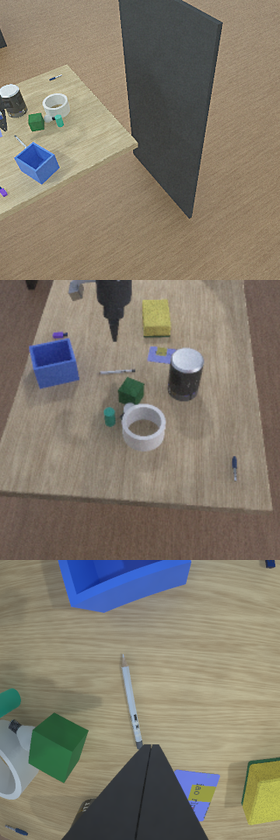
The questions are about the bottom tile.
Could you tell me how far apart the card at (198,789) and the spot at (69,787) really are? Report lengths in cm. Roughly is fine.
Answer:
17
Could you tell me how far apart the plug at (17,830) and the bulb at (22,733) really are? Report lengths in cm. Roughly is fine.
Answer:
27
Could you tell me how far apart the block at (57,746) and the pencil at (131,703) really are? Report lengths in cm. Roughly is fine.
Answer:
8
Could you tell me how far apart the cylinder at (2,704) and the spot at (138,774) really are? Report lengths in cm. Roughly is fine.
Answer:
18
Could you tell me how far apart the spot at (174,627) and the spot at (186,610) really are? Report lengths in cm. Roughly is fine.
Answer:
2
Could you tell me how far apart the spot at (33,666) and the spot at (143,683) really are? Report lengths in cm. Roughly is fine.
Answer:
12
